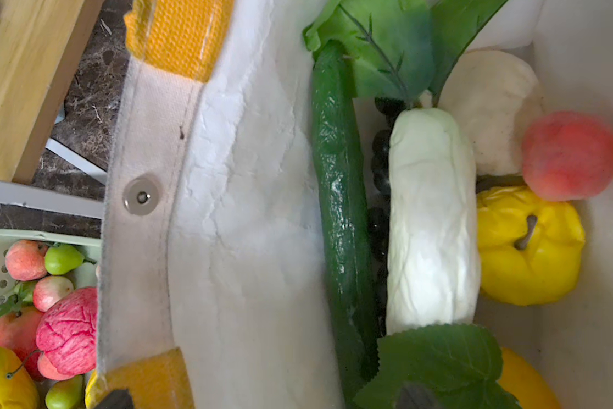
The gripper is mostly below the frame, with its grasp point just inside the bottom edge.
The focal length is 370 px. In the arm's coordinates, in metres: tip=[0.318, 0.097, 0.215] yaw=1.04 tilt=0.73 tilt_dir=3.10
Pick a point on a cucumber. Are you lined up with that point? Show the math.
Cucumber: pixel (334, 129)
Going straight down, the gripper lands at: (351, 325)
Gap right in the picture: about 0.002 m
Gap up in the picture: about 0.100 m
Picture right, in the arm's axes = (cos(yaw), sin(yaw)) = (cos(1.04), sin(1.04)) = (0.506, 0.862)
Picture up, in the arm's axes = (-sin(yaw), cos(yaw)) = (-0.862, 0.506)
Move = gap right * picture right + gap up * picture up = 0.002 * (0.506, 0.862) + 0.100 * (-0.862, 0.506) = (-0.085, 0.052) m
Target = tip + move = (0.318, 0.097) + (-0.085, 0.052) = (0.233, 0.149) m
Distance to move = sqrt((-0.085)^2 + 0.052^2) = 0.100 m
Lined up (within 0.02 m)? 0.100 >= 0.02, so no
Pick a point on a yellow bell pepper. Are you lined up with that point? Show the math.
Yellow bell pepper: pixel (532, 235)
Going straight down, the gripper lands at: (351, 325)
Gap right in the picture: about 0.095 m
Gap up in the picture: about 0.047 m
Picture right, in the arm's axes = (cos(yaw), sin(yaw)) = (cos(1.04), sin(1.04)) = (0.506, 0.862)
Picture up, in the arm's axes = (-sin(yaw), cos(yaw)) = (-0.862, 0.506)
Move = gap right * picture right + gap up * picture up = 0.095 * (0.506, 0.862) + 0.047 * (-0.862, 0.506) = (0.008, 0.106) m
Target = tip + move = (0.318, 0.097) + (0.008, 0.106) = (0.326, 0.203) m
Distance to move = sqrt(0.008^2 + 0.106^2) = 0.106 m
Lined up (within 0.02 m)? 0.106 >= 0.02, so no
